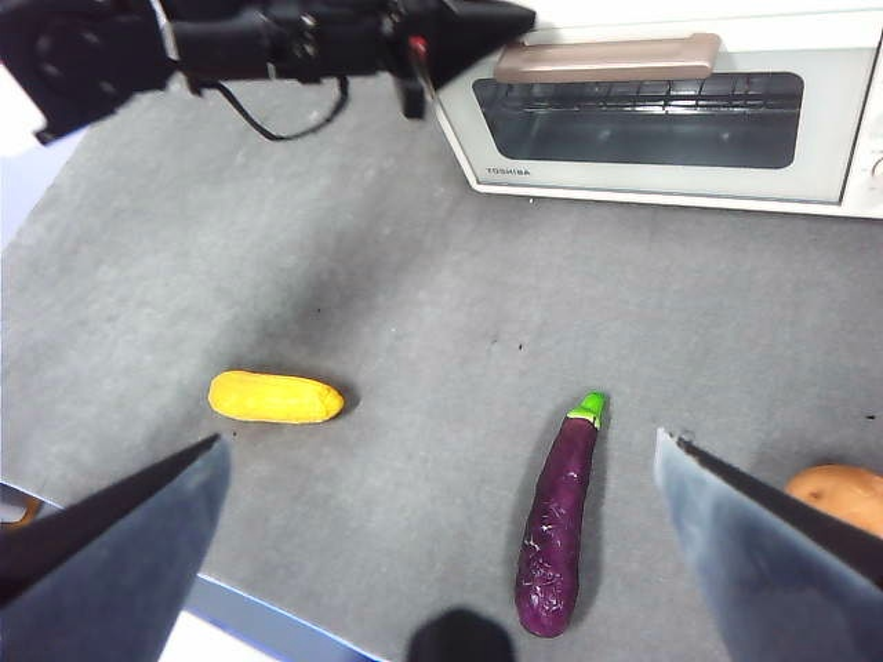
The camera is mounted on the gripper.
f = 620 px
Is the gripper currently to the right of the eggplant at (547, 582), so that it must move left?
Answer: No.
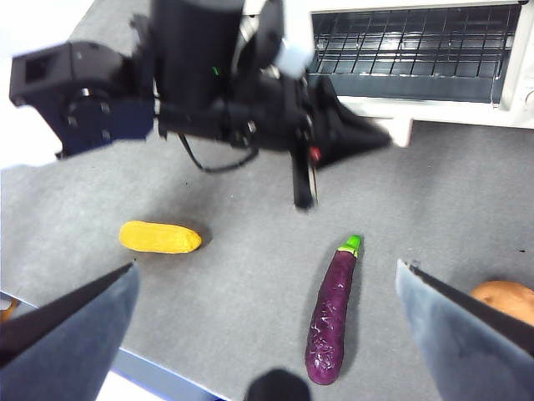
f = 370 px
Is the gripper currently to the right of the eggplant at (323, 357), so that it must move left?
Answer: No.
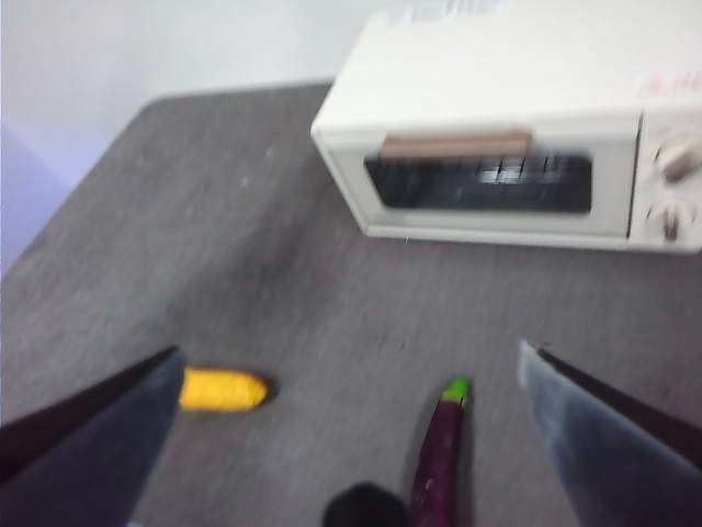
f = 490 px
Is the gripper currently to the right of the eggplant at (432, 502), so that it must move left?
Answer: No.
